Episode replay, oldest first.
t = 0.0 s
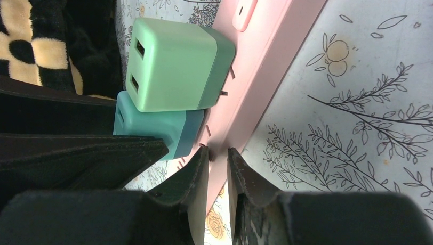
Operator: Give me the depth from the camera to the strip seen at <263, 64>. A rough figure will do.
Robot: Approx. 11 cm.
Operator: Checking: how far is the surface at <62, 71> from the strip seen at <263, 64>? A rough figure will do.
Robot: Approx. 27 cm.
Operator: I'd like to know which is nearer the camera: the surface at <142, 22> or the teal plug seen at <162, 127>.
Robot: The surface at <142, 22>.
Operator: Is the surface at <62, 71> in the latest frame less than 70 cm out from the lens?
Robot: Yes.
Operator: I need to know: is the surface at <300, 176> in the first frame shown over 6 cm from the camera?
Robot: Yes.
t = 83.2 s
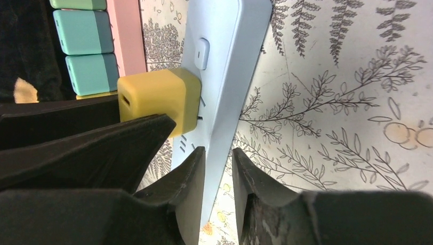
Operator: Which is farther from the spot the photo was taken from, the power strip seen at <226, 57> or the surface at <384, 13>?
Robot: The power strip seen at <226, 57>.
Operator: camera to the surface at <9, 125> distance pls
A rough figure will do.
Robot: Approx. 11 cm.
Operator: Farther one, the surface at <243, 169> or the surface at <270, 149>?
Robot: The surface at <270, 149>.
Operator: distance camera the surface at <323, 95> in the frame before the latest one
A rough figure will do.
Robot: Approx. 11 cm.
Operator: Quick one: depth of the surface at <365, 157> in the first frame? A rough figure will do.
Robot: Approx. 10 cm.
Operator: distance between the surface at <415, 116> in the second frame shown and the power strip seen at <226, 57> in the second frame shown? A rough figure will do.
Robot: Approx. 9 cm.
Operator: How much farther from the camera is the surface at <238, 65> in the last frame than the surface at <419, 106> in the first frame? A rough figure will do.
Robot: 5 cm.
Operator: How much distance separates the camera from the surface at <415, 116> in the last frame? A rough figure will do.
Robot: Approx. 9 cm.
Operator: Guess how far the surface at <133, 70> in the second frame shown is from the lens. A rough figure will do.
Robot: Approx. 26 cm.
